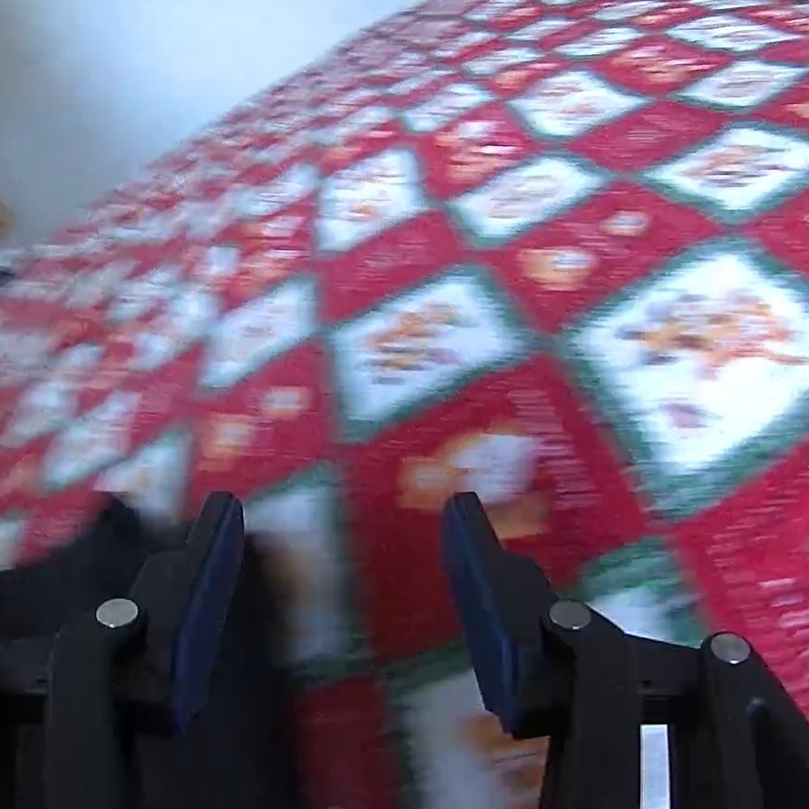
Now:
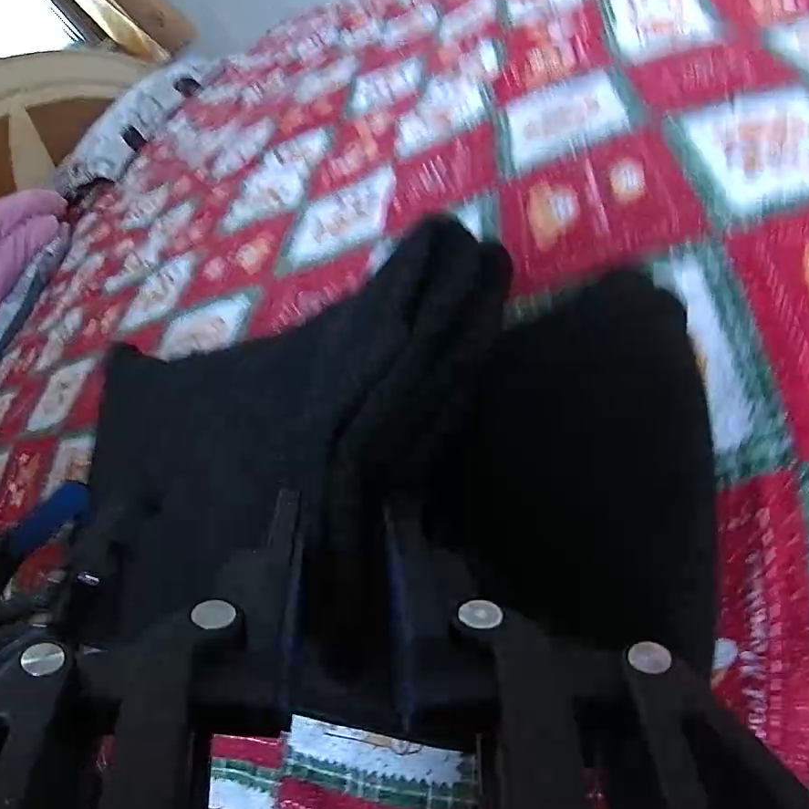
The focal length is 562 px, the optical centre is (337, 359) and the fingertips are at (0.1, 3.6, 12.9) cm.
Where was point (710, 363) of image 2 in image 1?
[312, 583]
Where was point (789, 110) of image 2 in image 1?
[444, 296]
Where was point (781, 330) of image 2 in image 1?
[376, 545]
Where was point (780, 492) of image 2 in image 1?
[360, 693]
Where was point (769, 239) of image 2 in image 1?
[384, 451]
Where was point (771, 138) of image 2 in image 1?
[419, 331]
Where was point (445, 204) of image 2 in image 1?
[156, 429]
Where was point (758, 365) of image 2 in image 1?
[351, 581]
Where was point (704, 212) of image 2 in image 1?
[337, 429]
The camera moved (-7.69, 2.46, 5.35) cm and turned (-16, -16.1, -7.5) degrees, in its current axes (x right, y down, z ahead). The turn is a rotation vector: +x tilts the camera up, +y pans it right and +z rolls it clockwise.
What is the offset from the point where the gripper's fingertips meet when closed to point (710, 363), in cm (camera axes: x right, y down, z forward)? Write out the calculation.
Match in image 1: (312, 583)
Lens distortion: too large to triangulate
Depth ≈ 14.8 cm
Right of the camera ≈ 11.7 cm
Down from the camera ≈ 0.1 cm
Offset = (right, down, depth) - fingertips = (11.7, 0.1, 14.8) - (0.1, 3.6, 12.9) = (11.6, -3.5, 1.9) cm
Between the fingers? no
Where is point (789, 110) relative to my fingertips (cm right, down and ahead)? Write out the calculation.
Match in image 1: (444, 296)
Lens distortion: too large to triangulate
Depth ≈ 17.8 cm
Right of the camera ≈ 21.1 cm
Down from the camera ≈ -11.6 cm
Offset = (right, down, depth) - fingertips = (21.1, -11.6, 17.8) - (0.1, 3.6, 12.9) = (21.0, -15.2, 4.9) cm
Between the fingers? no
